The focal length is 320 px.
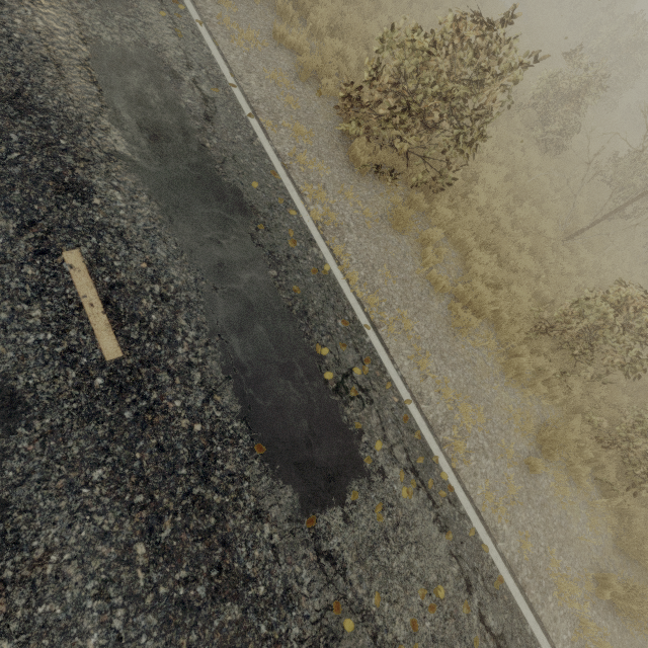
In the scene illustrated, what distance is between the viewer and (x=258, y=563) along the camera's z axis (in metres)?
3.67

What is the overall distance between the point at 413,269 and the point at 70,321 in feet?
19.6

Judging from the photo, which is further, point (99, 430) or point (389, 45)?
point (389, 45)

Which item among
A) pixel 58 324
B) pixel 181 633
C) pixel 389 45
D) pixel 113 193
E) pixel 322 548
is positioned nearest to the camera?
pixel 181 633

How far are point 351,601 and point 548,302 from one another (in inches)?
345

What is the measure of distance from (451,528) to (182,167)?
7009 mm

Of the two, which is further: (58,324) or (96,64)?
(96,64)

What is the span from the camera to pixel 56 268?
3.89m

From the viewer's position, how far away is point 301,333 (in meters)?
5.02

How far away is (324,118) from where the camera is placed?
7613mm

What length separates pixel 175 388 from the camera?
3963 millimetres

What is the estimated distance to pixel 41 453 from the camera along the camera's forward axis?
325 centimetres

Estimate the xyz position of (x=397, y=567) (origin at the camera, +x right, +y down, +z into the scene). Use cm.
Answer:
(98, 325, 432)

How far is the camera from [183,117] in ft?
18.3

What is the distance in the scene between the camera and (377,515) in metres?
4.45

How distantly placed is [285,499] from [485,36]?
7759 mm

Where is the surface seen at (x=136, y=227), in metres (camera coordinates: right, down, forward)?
(-2.61, -1.34, 4.50)

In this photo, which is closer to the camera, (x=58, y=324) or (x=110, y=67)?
(x=58, y=324)

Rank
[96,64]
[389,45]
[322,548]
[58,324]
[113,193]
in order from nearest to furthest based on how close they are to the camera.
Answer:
1. [58,324]
2. [322,548]
3. [113,193]
4. [96,64]
5. [389,45]

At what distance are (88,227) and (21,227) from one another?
0.66 m

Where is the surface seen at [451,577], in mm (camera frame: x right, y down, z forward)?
(1808, 3608, 4609)

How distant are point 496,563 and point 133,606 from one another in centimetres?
503

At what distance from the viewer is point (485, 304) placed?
23.2ft
